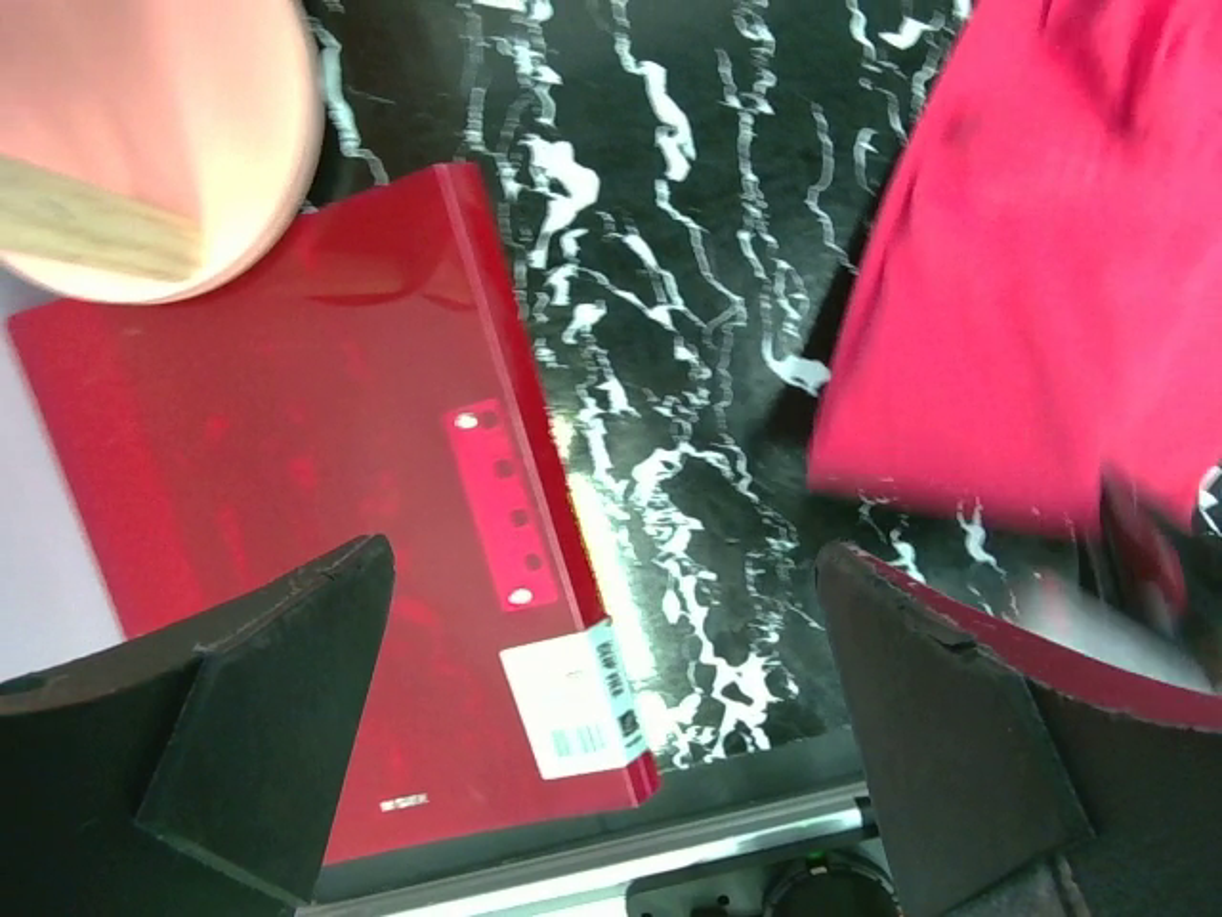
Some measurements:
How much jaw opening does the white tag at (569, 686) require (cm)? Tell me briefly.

Somewhere near 5.5 centimeters.

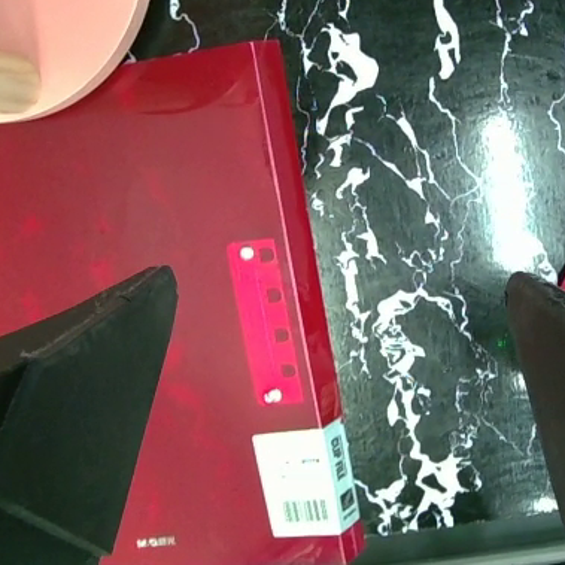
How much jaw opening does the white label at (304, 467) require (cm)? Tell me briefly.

Somewhere near 5.4 centimeters.

